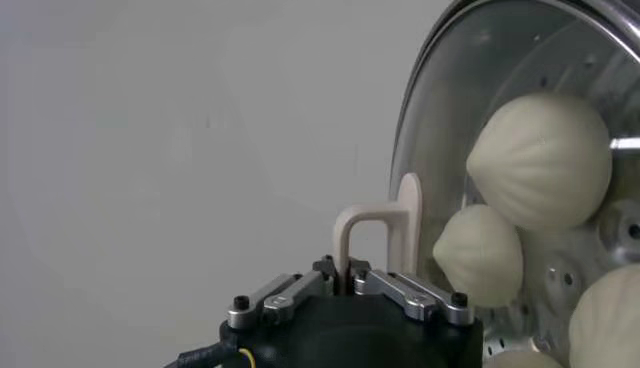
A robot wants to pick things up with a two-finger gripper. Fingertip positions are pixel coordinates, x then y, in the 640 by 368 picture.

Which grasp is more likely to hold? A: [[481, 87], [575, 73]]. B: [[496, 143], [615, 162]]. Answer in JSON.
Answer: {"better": "B", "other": "slips"}

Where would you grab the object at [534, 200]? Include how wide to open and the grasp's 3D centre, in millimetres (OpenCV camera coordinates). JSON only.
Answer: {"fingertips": [[517, 234], [563, 78]], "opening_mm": 90, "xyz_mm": [118, -12, 179]}

